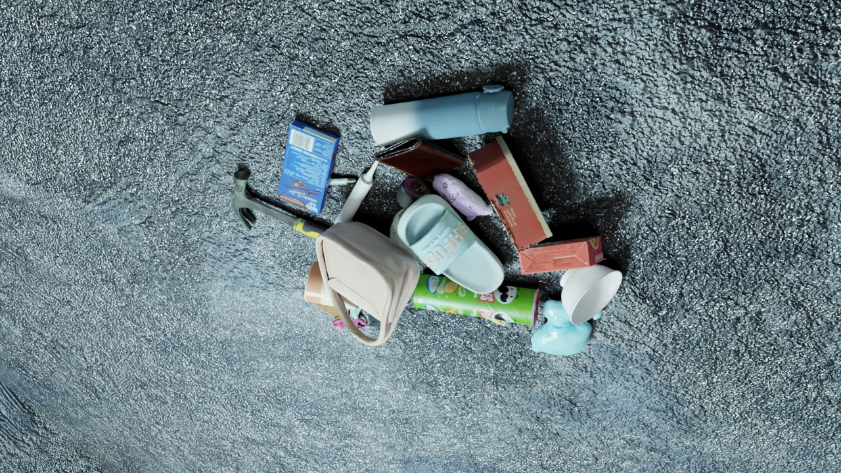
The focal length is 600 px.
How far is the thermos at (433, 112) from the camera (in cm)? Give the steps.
Edges: (369, 123), (514, 107)
Actual span across the view ≈ 22.0 cm
Apparent span = √((514 − 369)² + (123 − 107)²) = 146 px
Distance from the camera = focal length × actual span / apparent span = 600 × 22.0 / 146 = 90.4 cm
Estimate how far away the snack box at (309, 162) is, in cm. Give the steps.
Edges: (316, 128), (297, 206)
Actual span across the view ≈ 14.3 cm
Apparent span = √((316 − 297)² + (206 − 128)²) = 80 px
Distance from the camera = focal length × actual span / apparent span = 600 × 14.3 / 80 = 107.2 cm
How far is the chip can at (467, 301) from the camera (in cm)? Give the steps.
Edges: (413, 292), (539, 309)
Actual span across the view ≈ 24.1 cm
Apparent span = √((539 − 413)² + (309 − 292)²) = 127 px
Distance from the camera = focal length × actual span / apparent span = 600 × 24.1 / 127 = 113.9 cm
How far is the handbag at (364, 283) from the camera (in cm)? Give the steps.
Edges: (316, 239), (402, 311)
Actual span across the view ≈ 20.8 cm
Apparent span = √((402 − 316)² + (311 − 239)²) = 112 px
Distance from the camera = focal length × actual span / apparent span = 600 × 20.8 / 112 = 111.4 cm
